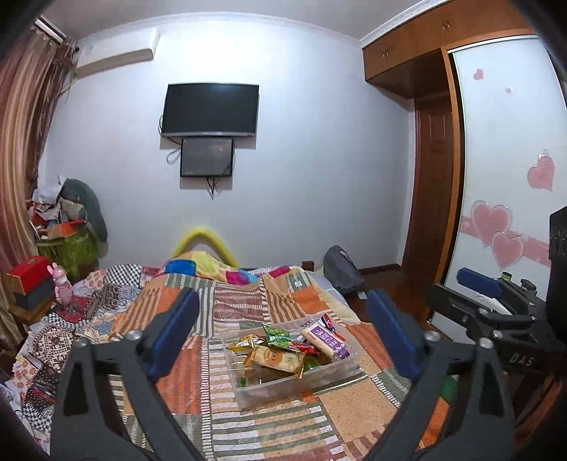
Q: Is the green pack at 278,333 nearer the camera than the wardrobe at 436,199, or is it the reverse?
A: green pack
Q: For my depth test, please say which of the TV at 211,110 and the purple-and-cream pack at 324,340 is the farther object.
A: TV
Q: Is the camera more than 4 metres away from the grey bag at 340,270?
A: Nope
Q: How far does the camera sit from the patchwork bed at 241,305? [m]
A: 0.71
Q: Tell me the distance from the viewpoint to the spot at pixel 174,110. [m]
A: 1.28
Q: Is the separation between the spot at pixel 386,360 and the camera under 0.2 metres?
A: Nope
